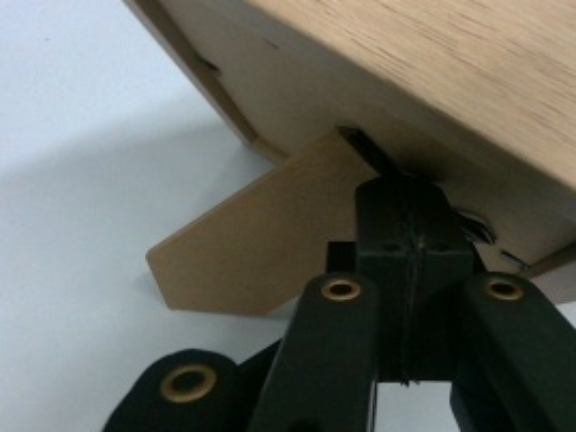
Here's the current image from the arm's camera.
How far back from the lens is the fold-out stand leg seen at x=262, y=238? 0.136m
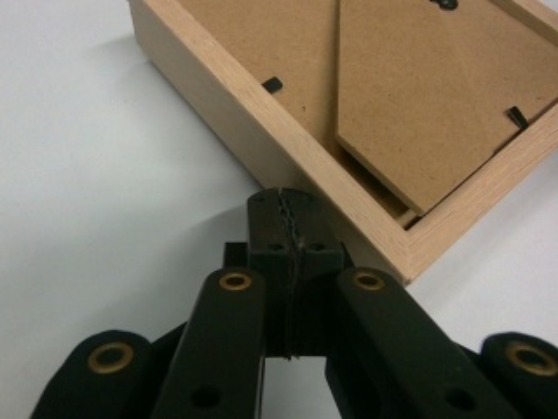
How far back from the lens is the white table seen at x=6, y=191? 0.111m
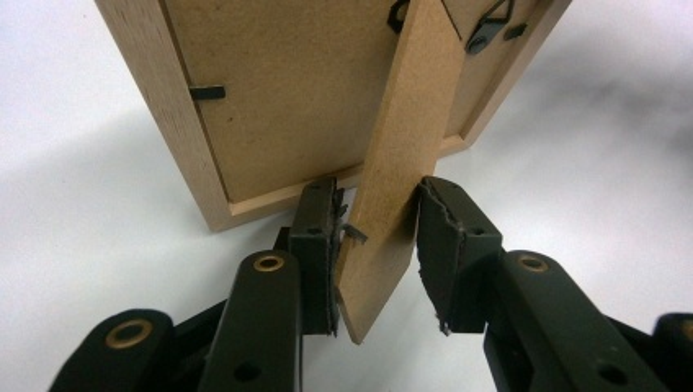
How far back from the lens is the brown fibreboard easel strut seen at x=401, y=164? 0.085m
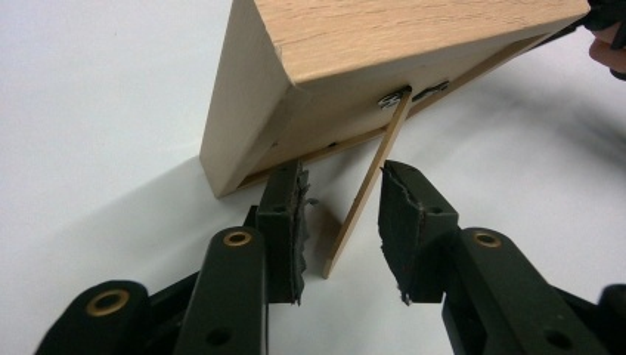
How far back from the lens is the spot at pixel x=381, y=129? 0.209m
